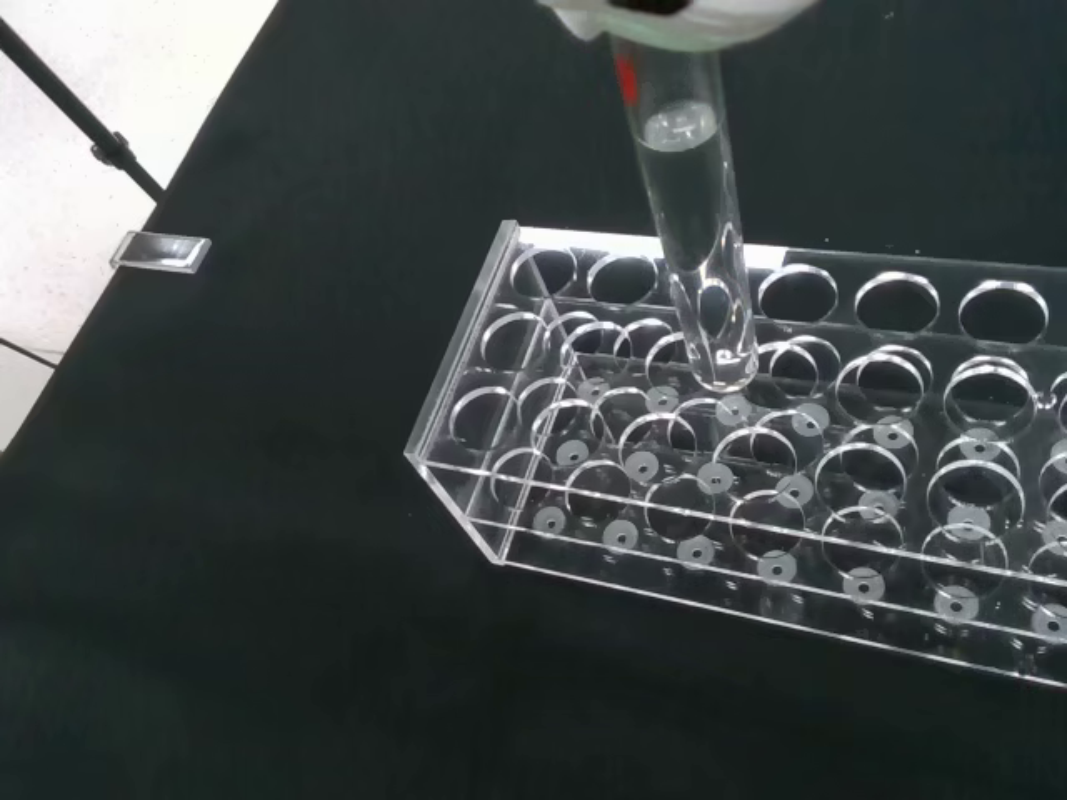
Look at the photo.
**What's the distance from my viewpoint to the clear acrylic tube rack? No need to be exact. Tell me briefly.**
I'd estimate 29cm.

